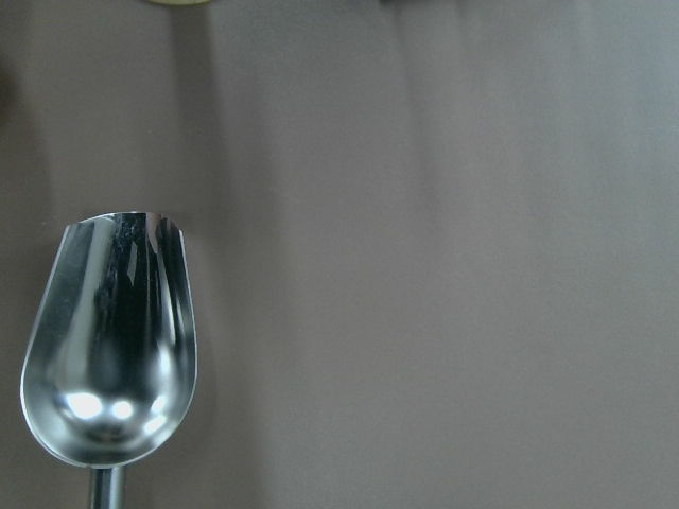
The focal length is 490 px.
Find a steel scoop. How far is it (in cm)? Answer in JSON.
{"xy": [109, 371], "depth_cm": 26.2}
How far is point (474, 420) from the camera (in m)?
0.32
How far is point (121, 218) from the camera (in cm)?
30.0
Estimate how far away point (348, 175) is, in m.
0.32
